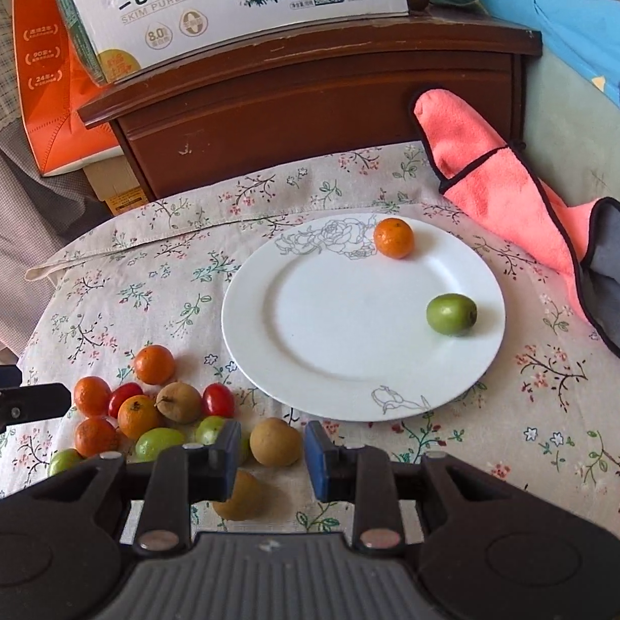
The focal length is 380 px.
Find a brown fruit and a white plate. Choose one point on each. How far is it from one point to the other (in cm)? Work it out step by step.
Brown fruit: pixel (275, 442), depth ≈ 19.7 cm
White plate: pixel (269, 354), depth ≈ 24.8 cm
Offset across the image ≈ 4.5 cm
Depth offset = 24.8 - 19.7 = 5.1 cm
Total distance = √(offset across the image² + depth offset²) = √(4.5² + 5.1²) = 6.8 cm
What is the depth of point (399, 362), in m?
0.23
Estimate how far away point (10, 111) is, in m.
0.40
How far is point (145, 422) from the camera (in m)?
0.23
